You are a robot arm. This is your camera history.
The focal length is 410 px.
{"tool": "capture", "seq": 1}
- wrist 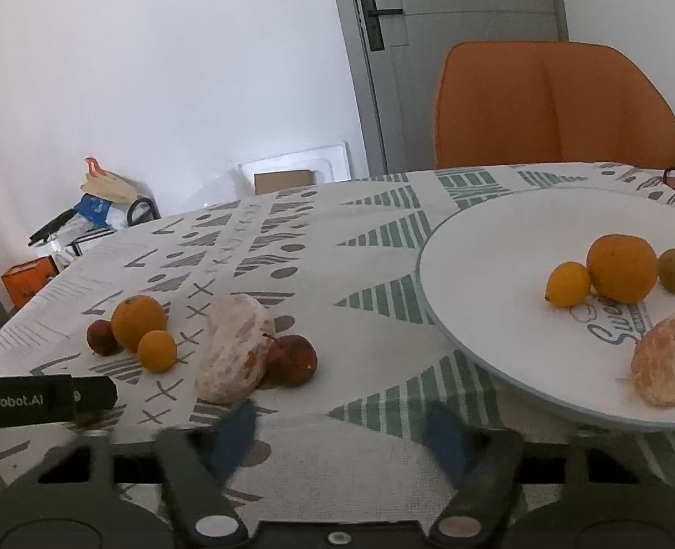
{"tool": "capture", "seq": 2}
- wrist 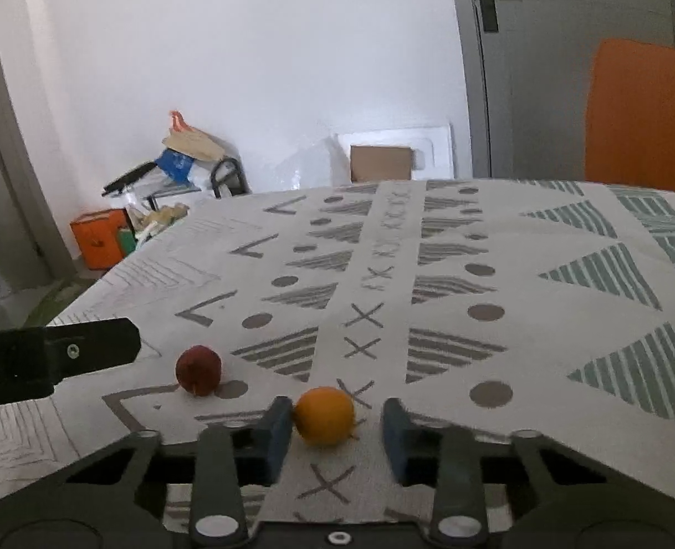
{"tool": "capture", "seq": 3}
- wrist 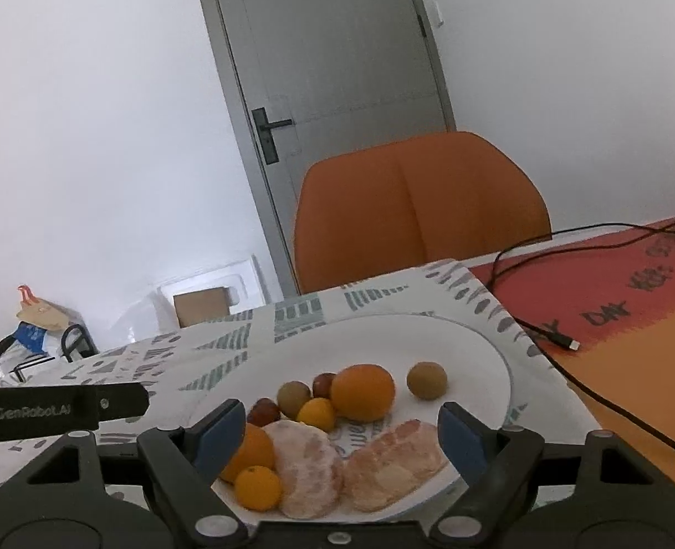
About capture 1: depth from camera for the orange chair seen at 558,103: 624mm.
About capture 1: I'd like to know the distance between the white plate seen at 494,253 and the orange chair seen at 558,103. 578mm.
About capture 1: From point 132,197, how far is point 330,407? 1831mm.
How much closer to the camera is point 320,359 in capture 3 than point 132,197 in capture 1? 1377mm.
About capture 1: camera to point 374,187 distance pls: 433mm.
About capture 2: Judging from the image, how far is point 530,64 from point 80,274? 2741mm.
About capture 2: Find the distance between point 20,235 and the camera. 2187mm.
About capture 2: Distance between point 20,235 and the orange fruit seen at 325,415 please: 2965mm.
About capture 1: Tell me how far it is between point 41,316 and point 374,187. 377mm.
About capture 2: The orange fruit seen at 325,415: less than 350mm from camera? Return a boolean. True
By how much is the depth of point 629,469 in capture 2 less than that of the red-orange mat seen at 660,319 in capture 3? 166mm.
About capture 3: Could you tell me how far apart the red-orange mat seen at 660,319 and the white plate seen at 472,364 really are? 199mm.
